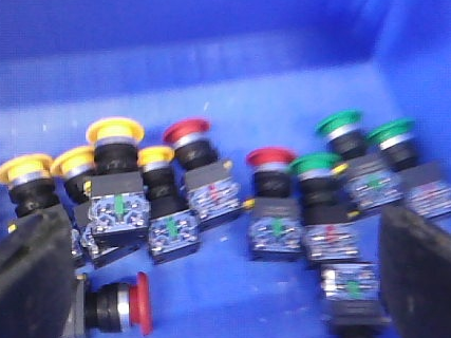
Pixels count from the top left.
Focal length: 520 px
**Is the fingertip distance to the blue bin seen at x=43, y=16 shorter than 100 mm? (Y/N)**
N

